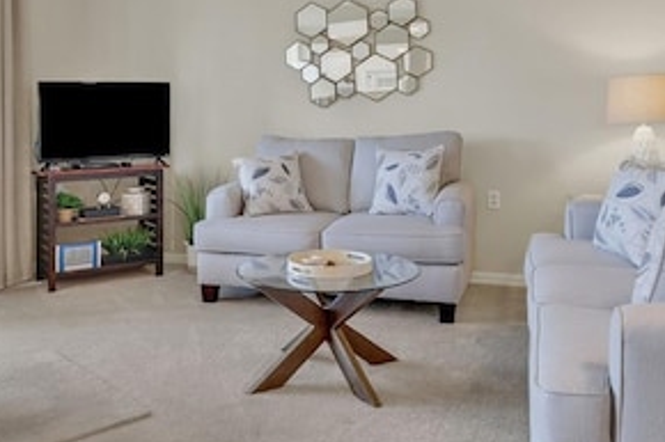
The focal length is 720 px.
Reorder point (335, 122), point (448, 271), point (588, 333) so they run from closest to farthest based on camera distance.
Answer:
point (588, 333), point (448, 271), point (335, 122)

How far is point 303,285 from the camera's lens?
2690mm

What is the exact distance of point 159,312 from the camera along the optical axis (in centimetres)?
388

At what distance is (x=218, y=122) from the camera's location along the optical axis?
5.03 metres

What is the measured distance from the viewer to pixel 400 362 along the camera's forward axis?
312 cm

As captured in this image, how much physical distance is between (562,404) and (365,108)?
3264mm

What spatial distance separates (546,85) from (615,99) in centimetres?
65

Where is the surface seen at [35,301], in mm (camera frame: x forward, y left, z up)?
(4104, 1721, -455)

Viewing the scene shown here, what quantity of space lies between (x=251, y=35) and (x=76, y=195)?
1635 mm

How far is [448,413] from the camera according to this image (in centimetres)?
262

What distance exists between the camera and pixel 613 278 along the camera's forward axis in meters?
2.65

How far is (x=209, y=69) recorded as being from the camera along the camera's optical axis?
500 centimetres

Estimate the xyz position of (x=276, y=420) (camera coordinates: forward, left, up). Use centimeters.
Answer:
(254, 20, -67)

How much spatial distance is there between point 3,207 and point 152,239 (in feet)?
3.22

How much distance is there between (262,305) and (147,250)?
48.6 inches

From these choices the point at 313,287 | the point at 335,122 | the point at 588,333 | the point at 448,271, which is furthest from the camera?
the point at 335,122

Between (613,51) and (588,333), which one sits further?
(613,51)

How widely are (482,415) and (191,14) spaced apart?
139 inches

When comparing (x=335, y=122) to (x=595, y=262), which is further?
(x=335, y=122)

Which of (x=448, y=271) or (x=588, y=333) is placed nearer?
(x=588, y=333)

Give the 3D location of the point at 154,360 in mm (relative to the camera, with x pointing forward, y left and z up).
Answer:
(3117, 772, -591)

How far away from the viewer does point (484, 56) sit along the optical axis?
4.45m

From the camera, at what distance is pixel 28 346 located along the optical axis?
3.28 meters
